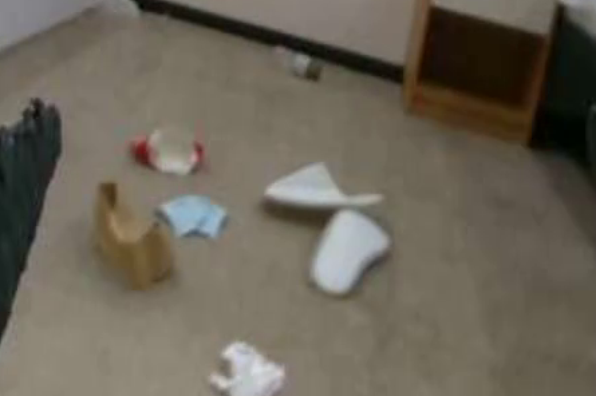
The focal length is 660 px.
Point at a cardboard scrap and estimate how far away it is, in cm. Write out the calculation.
Position in the image: (130, 240)
Opposite edges: (104, 260), (146, 218)
Size in the image = sqrt((146 - 104)^2 + (260 - 218)^2) = 59 px
Actual size: about 10.4 cm
Depth = focal length * actual size / size in the image = 660 * 10.4 / 59 = 116.3 cm
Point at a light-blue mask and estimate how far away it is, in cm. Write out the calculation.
Position in the image: (194, 217)
Opposite edges: (162, 216), (228, 216)
Size in the image = 228 - 162 = 66 px
Actual size: about 12.5 cm
Depth = focal length * actual size / size in the image = 660 * 12.5 / 66 = 125.0 cm
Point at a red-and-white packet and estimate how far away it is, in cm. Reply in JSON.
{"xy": [169, 153], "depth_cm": 141.0}
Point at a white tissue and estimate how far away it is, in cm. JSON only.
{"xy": [249, 380], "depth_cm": 88.2}
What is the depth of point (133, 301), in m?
1.013
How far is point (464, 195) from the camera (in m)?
1.642
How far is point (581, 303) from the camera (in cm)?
130.7
